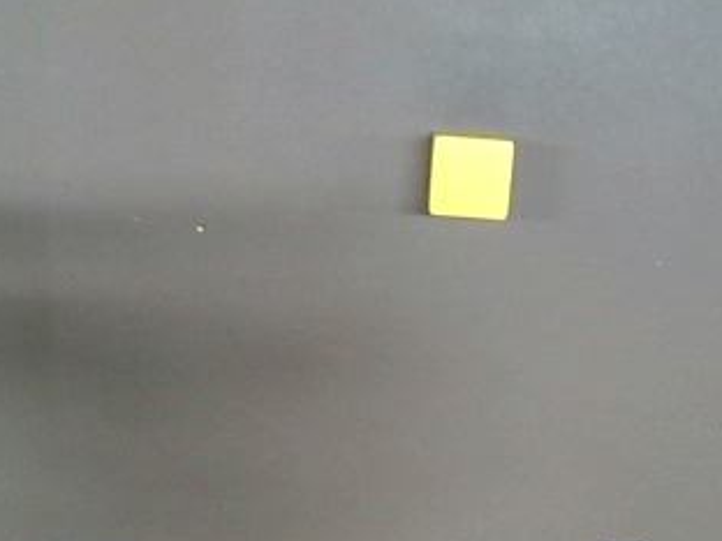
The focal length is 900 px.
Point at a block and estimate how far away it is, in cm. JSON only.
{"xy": [468, 176], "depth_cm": 55.9}
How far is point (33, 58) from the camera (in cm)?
60.0
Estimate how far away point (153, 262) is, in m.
0.621
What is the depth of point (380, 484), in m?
0.644
